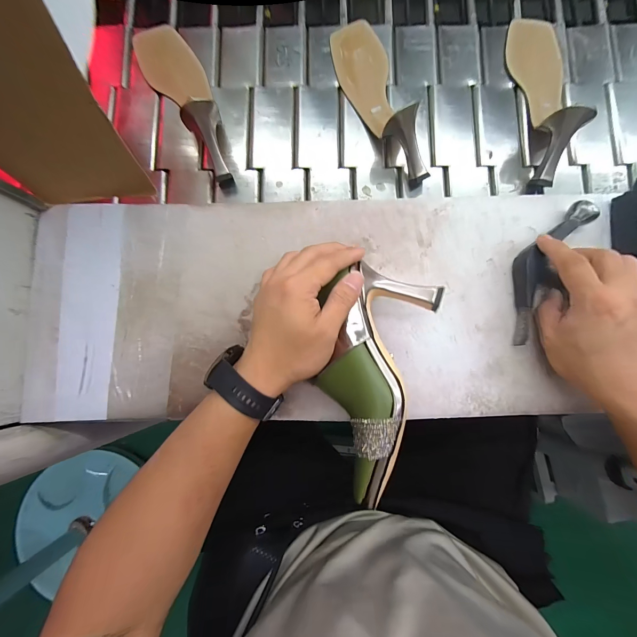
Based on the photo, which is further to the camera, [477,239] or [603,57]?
[603,57]

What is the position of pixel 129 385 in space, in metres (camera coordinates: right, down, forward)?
(-0.205, 0.073, 0.325)

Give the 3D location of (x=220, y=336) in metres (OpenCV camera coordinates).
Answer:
(-0.108, 0.020, 0.331)

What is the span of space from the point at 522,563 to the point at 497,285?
0.339m

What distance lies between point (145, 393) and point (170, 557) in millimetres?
156

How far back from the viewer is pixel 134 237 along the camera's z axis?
34.6 cm

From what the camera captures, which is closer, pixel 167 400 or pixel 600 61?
pixel 167 400

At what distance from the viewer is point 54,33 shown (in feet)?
0.714

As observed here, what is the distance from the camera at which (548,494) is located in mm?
907

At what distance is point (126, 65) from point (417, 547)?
0.723 metres

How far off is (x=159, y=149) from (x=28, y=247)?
205 millimetres

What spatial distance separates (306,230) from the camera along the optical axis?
0.346 m

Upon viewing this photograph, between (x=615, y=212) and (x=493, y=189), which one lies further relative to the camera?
(x=493, y=189)

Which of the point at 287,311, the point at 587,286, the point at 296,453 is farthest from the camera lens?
the point at 296,453

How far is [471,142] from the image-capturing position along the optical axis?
0.424m

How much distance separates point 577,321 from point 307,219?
0.943 ft

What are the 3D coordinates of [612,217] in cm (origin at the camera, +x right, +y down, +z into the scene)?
(34.1, -11.7, 34.7)

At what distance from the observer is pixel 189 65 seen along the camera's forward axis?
42.0cm

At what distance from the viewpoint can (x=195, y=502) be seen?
0.804ft

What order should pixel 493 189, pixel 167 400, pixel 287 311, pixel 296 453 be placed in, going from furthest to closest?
pixel 296 453
pixel 493 189
pixel 167 400
pixel 287 311

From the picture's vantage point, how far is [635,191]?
32.5cm

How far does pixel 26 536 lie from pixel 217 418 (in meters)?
1.279

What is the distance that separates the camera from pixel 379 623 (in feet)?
0.732
